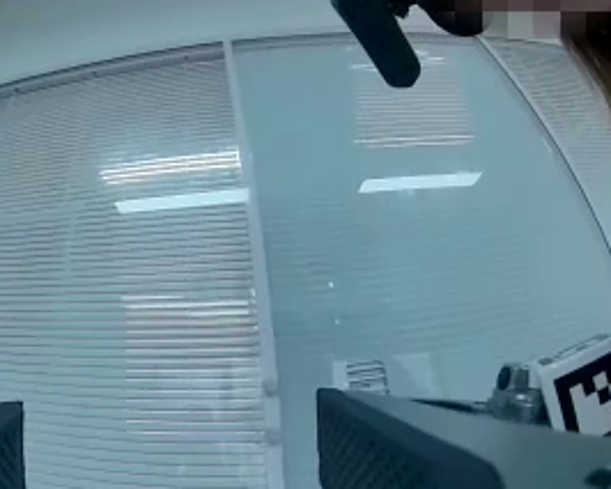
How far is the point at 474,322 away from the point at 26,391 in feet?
3.44

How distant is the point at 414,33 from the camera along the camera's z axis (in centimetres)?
133.3

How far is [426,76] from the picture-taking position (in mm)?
1216

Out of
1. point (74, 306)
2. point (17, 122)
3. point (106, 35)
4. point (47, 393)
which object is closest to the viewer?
point (47, 393)

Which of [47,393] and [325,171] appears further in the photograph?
[325,171]

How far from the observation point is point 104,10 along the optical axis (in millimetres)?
1198

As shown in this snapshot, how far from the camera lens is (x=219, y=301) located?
2.516 ft

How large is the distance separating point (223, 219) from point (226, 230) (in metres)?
0.03

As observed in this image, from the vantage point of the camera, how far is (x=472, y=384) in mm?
785

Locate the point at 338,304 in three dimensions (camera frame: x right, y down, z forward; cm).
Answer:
(7.7, 13.3, 81.4)

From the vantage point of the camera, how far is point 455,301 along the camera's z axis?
2.835ft

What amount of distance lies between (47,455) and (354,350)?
70.4cm

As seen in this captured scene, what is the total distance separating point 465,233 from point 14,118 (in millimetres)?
1520

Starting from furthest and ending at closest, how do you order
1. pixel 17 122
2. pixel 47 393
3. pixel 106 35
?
pixel 106 35 > pixel 17 122 > pixel 47 393

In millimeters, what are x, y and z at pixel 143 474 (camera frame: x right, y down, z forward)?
(-284, 474, 578)

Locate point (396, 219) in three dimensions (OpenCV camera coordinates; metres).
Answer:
(0.233, -0.063, 0.935)

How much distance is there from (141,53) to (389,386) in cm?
130.7

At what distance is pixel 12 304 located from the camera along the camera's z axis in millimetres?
651

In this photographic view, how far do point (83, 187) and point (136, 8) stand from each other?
3.239 ft

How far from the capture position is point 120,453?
58.4cm

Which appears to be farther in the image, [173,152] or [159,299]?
[173,152]

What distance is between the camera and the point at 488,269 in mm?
915

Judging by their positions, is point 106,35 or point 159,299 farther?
point 106,35
